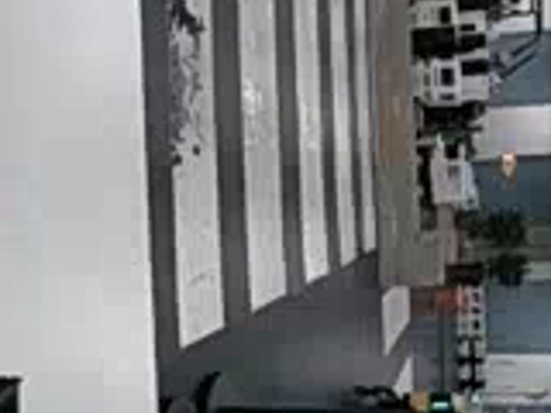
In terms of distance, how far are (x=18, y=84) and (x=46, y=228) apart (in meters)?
0.10

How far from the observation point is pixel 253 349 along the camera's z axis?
10.689 feet

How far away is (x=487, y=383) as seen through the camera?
11127mm

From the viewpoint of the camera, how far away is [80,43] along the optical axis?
0.56 m

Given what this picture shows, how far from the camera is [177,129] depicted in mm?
2565

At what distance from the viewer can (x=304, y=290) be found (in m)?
4.09

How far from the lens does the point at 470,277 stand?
11322mm

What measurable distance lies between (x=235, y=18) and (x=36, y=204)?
278.3cm

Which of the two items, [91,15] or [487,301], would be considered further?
[487,301]

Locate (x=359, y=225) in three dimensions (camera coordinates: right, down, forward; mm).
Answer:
(646, 139, 5713)

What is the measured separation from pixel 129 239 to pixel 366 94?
5.78 meters

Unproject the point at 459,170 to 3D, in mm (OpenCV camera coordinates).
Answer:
(2267, -452, 9138)

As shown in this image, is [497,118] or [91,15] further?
[497,118]

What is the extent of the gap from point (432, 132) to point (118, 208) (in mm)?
9003

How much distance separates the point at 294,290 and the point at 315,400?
74.1 cm

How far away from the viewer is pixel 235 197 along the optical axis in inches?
122.41

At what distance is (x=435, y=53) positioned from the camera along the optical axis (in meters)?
9.06

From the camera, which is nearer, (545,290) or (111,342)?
(111,342)

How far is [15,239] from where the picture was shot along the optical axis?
48.8 centimetres

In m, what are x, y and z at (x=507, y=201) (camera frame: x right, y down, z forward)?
(3.499, -0.085, 11.174)

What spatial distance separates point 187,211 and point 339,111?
2657 mm
